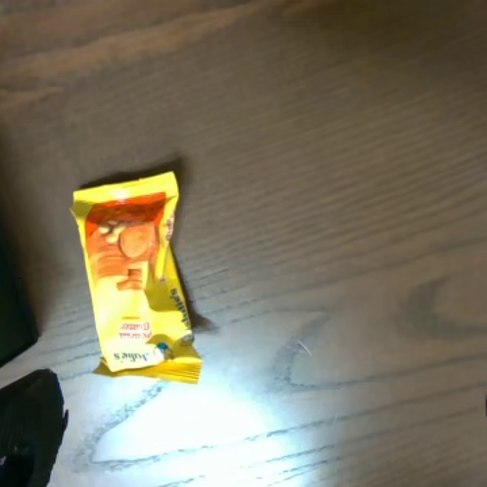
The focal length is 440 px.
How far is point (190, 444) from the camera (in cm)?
28.5
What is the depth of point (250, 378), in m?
0.281
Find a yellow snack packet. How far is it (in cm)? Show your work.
Position in the image: (123, 211)
Opposite edges: (122, 182), (149, 377)
Apparent size = sqrt((149 - 122)^2 + (377 - 182)^2) = 197 px
Physical size ≈ 11.3 cm
Depth = focal length * physical size / apparent size = 440 * 11.3 / 197 = 25.2 cm
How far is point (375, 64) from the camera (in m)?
0.260
